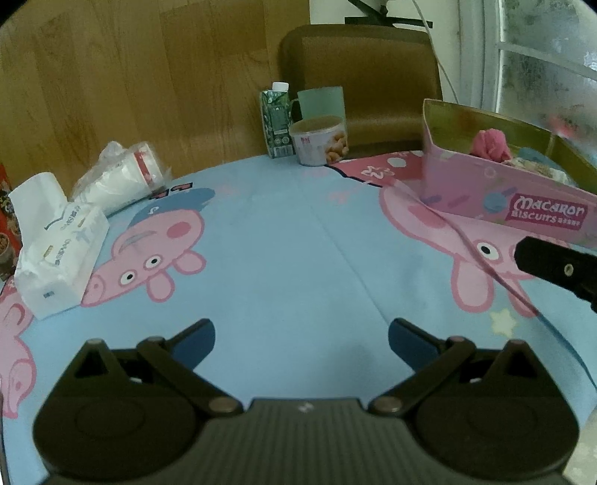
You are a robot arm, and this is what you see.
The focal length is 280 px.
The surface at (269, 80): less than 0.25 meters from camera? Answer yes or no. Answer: no
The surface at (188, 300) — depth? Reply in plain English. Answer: From the lens, the surface at (188, 300) is about 0.213 meters away.
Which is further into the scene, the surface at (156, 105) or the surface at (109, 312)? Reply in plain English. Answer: Between the surface at (156, 105) and the surface at (109, 312), the one lying at greater depth is the surface at (156, 105).
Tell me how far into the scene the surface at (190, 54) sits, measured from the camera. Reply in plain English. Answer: Seen from the camera, the surface at (190, 54) lies at a depth of 0.352 meters.
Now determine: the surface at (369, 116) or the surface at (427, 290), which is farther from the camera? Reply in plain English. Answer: In this photo, of the surface at (369, 116) and the surface at (427, 290), the more distant one is the surface at (369, 116).
